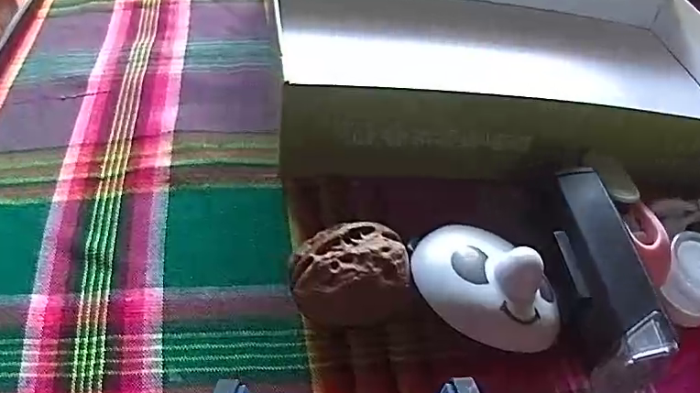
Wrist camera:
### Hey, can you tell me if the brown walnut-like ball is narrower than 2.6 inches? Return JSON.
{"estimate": true}

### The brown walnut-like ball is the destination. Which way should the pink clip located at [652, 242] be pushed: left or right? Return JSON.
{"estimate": "left"}

